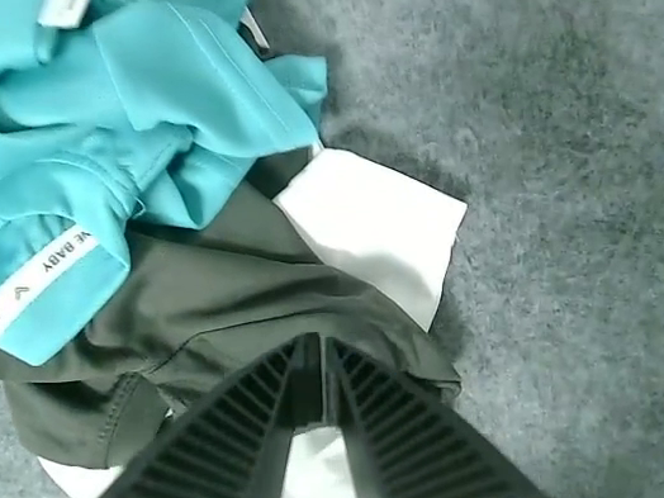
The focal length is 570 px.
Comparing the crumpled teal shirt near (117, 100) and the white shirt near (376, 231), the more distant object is the white shirt.
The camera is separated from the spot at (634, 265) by 24 centimeters.
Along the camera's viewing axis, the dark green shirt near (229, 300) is 23 centimeters out.
